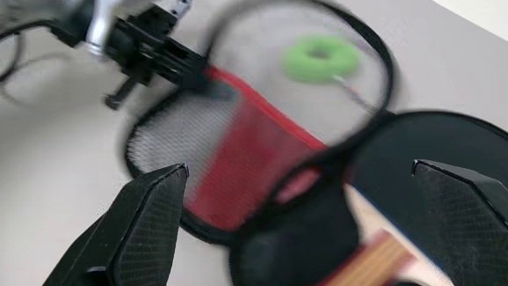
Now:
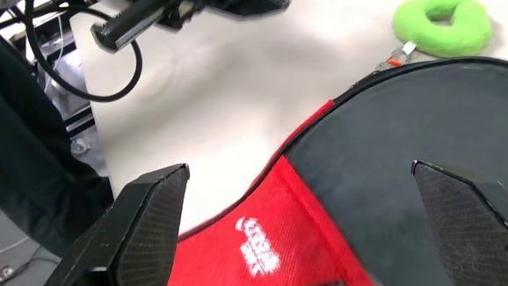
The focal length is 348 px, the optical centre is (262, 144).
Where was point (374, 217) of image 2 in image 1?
hidden
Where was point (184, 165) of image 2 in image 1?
on the gripper
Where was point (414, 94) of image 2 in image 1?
[215, 112]
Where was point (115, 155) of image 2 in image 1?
out of view
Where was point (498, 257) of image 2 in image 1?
on the gripper
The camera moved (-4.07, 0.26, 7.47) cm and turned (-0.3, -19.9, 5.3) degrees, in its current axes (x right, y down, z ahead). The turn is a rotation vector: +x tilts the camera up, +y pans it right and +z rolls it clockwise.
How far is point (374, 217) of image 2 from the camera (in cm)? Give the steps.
Same point in image 1: hidden, so can't triangulate
Estimated depth: about 19.9 cm
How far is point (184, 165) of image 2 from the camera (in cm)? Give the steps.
Same point in image 1: it moves with the camera, so can't triangulate
Estimated depth: about 10.5 cm
